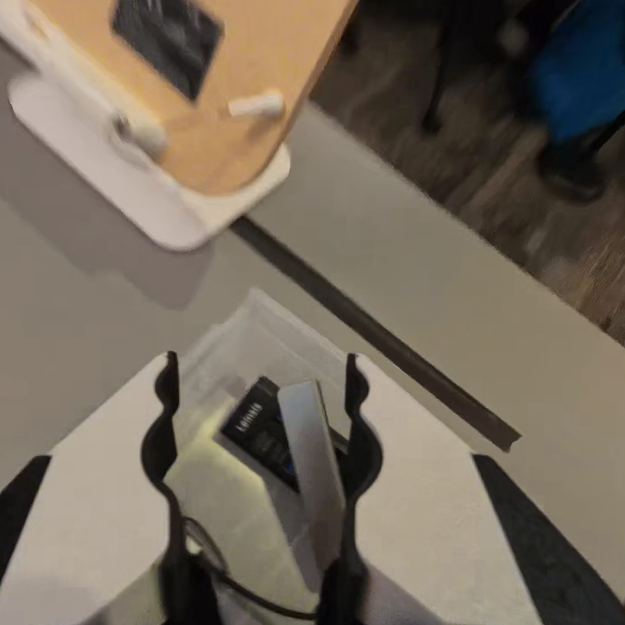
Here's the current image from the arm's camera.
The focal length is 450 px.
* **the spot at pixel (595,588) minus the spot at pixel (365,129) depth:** -154 centimetres
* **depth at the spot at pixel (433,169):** 159 centimetres
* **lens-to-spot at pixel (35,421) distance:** 30 centimetres
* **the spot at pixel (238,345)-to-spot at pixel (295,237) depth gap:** 14 centimetres
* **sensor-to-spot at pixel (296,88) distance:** 25 centimetres
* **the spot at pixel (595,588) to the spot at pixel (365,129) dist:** 165 centimetres
